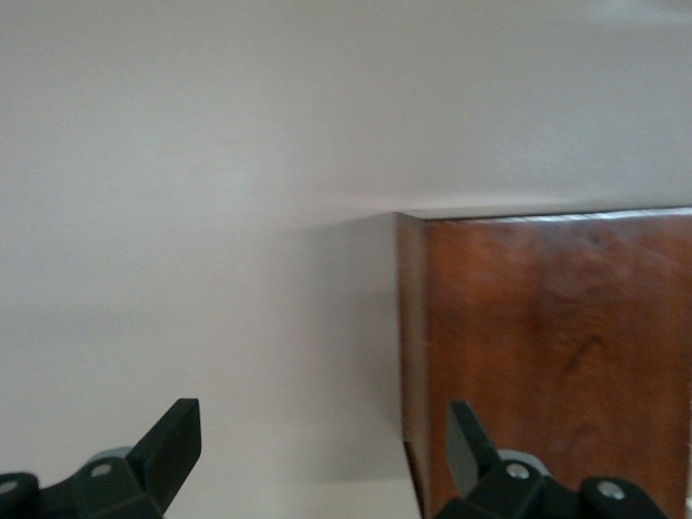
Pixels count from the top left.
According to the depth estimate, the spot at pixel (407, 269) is 49.7 cm from the camera.
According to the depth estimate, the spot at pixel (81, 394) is 61.8 cm from the camera.
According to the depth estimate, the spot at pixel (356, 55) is 55.0 cm from the camera.
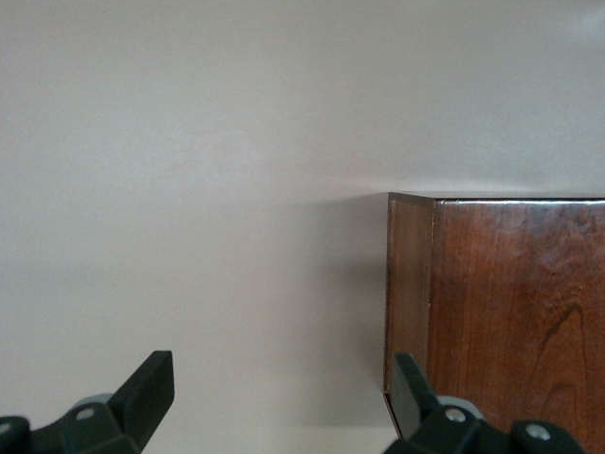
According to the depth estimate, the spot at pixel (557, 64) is 57.0 cm from the camera.
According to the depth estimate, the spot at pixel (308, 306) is 61.9 cm from the camera.
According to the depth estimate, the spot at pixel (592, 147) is 58.4 cm from the camera.
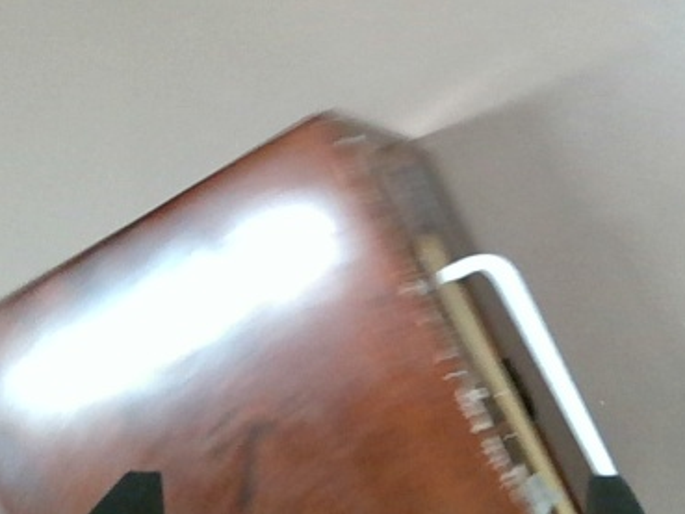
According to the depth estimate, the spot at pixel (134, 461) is 37.1 cm from the camera.
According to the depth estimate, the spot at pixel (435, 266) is 35.9 cm from the camera.
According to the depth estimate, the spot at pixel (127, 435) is 37.1 cm from the camera.
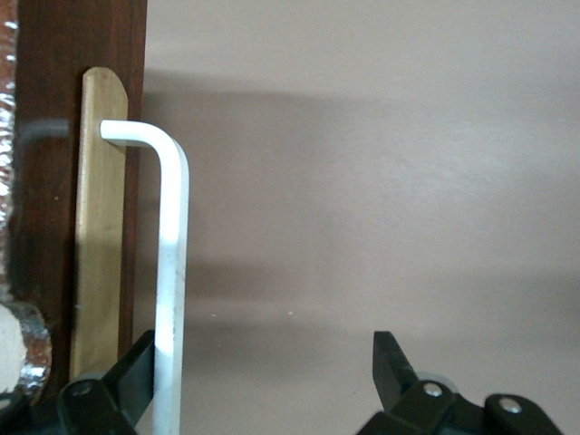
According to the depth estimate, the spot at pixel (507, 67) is 27.2 cm from the camera.
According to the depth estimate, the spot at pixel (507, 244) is 27.0 cm from the camera.
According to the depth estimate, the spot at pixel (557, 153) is 26.9 cm from the camera.
